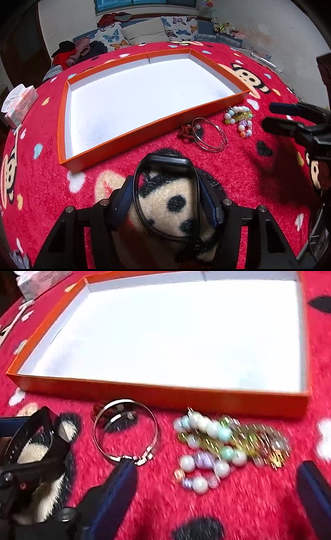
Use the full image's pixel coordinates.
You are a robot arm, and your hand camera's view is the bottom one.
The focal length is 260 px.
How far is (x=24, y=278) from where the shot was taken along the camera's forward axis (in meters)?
0.45

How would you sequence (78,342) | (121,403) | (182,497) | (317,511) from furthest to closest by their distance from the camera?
(78,342)
(121,403)
(182,497)
(317,511)

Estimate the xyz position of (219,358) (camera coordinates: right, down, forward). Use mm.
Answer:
(45, -40, 215)

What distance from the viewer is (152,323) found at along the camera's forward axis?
27.2cm

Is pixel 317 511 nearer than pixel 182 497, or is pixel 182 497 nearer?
pixel 317 511

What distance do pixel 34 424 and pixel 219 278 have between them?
0.854ft

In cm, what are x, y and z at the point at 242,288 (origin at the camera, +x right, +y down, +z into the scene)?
(8.3, -13.3, 26.6)

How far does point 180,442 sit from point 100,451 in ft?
0.21

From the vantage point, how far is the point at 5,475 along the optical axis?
0.15 metres

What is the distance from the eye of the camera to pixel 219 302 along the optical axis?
26.0cm

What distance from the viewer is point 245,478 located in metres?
0.15

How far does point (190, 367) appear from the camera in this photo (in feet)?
0.72

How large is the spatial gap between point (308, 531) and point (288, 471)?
4.2 cm

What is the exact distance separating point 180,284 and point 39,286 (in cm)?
34.6

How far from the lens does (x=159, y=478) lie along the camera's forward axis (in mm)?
173

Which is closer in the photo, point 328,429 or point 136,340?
point 328,429

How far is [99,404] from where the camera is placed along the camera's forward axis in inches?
8.85

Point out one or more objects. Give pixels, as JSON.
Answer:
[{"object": "bead bracelets", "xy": [214, 446]}]
